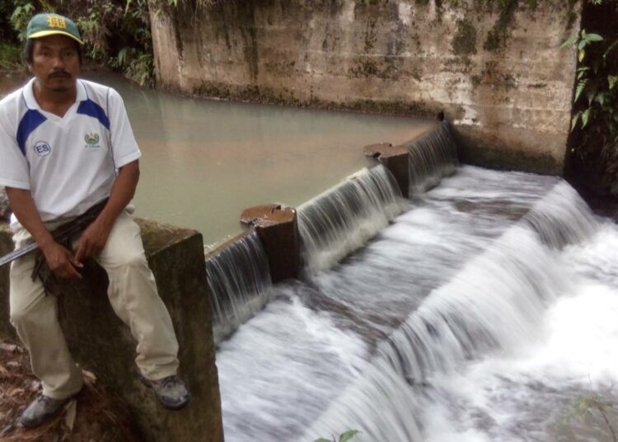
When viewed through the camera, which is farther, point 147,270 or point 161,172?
point 161,172

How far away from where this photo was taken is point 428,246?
707cm

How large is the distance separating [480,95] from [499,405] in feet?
15.9

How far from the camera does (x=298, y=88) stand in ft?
33.9

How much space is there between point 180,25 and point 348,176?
5.38 m

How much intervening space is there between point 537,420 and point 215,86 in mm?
7845

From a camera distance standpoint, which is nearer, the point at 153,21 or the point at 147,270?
the point at 147,270

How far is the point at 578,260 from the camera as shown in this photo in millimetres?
7676

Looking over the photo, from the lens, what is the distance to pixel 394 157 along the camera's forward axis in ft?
25.4

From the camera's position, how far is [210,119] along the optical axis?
10.1 metres

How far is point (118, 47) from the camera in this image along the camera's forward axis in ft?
44.0

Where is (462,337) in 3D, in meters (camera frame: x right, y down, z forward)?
(1.36, 1.03, 5.88)

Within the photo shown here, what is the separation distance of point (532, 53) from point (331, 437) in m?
6.04

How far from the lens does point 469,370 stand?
5750mm

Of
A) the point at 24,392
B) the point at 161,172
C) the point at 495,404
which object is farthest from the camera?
the point at 161,172

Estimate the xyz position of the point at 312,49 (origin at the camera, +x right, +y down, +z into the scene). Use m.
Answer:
(0.06, -2.58, 9.97)

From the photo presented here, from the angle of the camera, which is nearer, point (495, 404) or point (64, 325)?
point (64, 325)

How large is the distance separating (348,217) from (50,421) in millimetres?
4268

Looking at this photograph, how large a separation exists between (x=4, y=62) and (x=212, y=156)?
27.9ft

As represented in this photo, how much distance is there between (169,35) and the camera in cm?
1149

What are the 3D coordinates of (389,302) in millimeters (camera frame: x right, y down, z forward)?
(723, 730, 5977)

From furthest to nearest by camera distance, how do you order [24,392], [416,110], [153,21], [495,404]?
[153,21]
[416,110]
[495,404]
[24,392]

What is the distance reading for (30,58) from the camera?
9.11 ft
